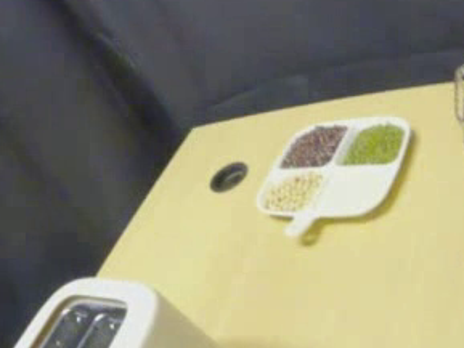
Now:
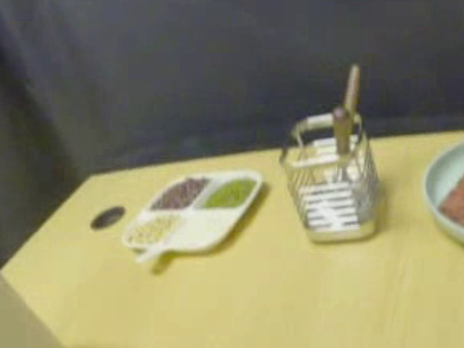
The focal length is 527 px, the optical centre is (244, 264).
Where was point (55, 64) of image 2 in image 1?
[133, 15]
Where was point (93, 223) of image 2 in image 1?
[213, 184]
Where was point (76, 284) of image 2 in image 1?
[212, 262]
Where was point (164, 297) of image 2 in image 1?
[325, 275]
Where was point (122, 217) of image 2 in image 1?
[247, 175]
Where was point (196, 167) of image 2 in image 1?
[321, 113]
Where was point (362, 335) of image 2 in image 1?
out of view
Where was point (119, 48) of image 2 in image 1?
out of view
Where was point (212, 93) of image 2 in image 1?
[322, 31]
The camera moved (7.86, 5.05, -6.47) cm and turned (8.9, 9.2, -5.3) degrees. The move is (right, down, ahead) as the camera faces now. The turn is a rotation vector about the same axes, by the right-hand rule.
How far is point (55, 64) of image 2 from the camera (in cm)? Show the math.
Match in image 1: (133, 15)
Lens distortion: too large to triangulate
Depth ≈ 87.4 cm
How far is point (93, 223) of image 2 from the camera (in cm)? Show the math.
Match in image 1: (213, 184)
Lens distortion: too large to triangulate
Depth ≈ 76.4 cm
